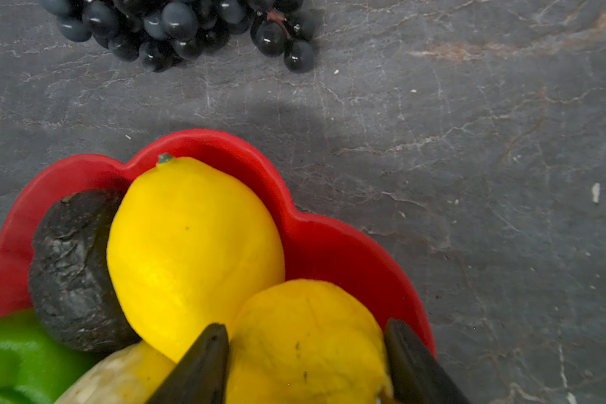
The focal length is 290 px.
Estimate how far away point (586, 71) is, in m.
0.148
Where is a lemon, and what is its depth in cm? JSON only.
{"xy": [195, 245], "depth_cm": 10.1}
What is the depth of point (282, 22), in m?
0.171
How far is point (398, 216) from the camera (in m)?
0.157
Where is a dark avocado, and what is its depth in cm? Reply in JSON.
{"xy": [79, 311], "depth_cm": 12.2}
